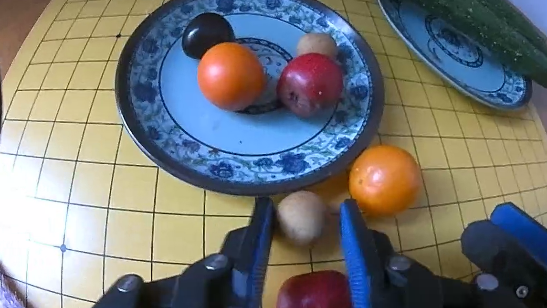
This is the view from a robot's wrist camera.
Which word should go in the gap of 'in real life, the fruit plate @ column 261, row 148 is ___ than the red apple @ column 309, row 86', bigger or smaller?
bigger

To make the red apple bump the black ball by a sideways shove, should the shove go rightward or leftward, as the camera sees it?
leftward

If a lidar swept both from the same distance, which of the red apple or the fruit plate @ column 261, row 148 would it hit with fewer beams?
the red apple

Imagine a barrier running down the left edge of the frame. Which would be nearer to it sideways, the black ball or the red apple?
the black ball

